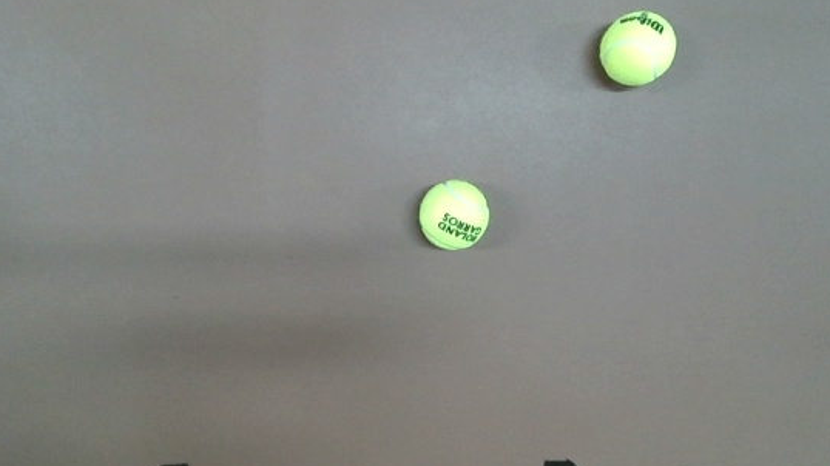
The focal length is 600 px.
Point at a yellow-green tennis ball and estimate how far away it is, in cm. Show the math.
Location: (639, 40)
Edges: (613, 23), (662, 73)
Span in pixels = sqrt((662 - 613)^2 + (73 - 23)^2) = 70 px
Real span ≈ 6.6 cm
Depth = focal length * real span / span in pixels = 600 * 6.6 / 70 = 56.6 cm
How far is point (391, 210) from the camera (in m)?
0.624
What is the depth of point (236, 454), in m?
0.667
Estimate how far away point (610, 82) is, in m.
0.606
